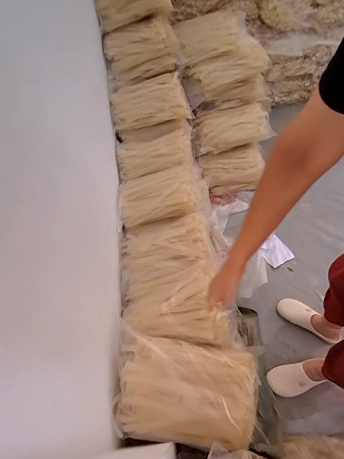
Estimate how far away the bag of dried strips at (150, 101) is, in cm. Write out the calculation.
Endpoints: (111, 109), (185, 95)
Real size ≈ 36.8 cm
Size in the image = √((185 − 111)² + (109 − 95)²) = 75 px
Focal length ≈ 260 px
Depth = focal length × real size ÷ size in the image = 260 × 36.8 ÷ 75 = 127.6 cm
